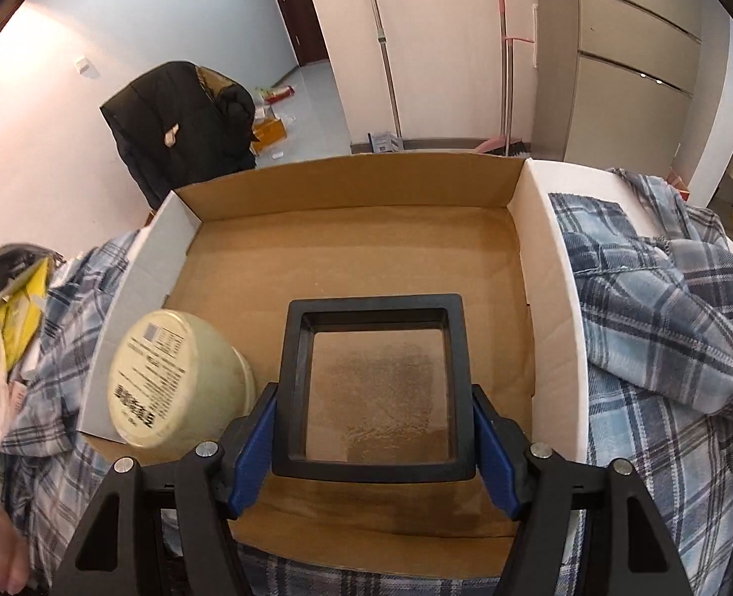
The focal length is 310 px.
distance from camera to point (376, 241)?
0.175 meters
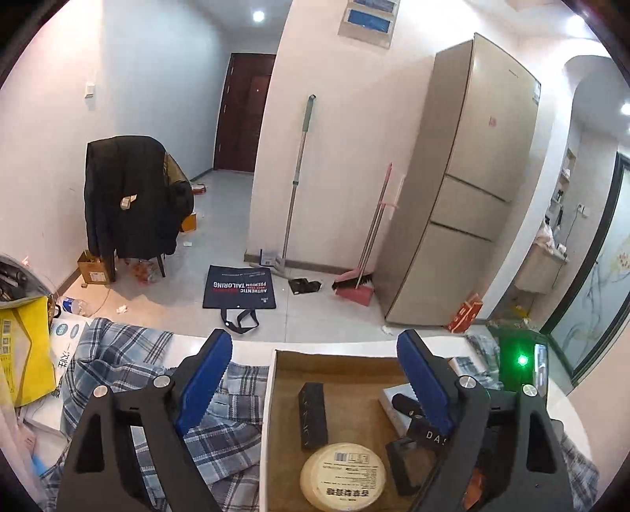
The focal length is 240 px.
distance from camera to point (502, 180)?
0.923 meters
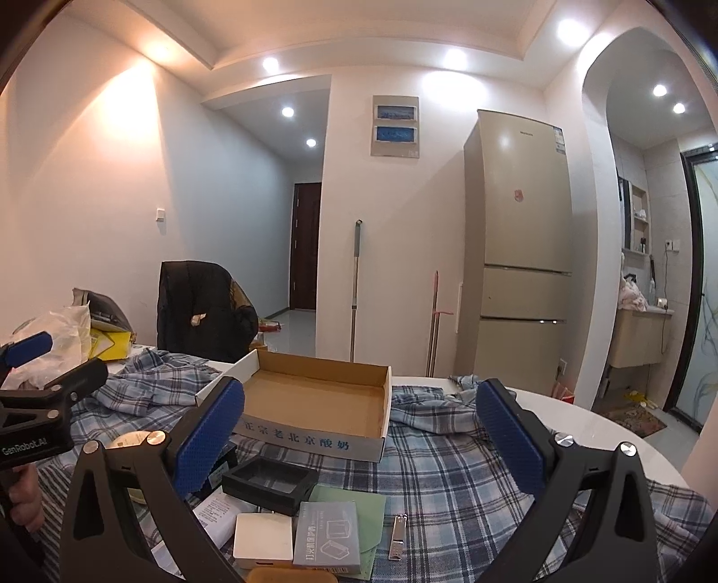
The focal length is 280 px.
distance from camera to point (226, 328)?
1.420 meters
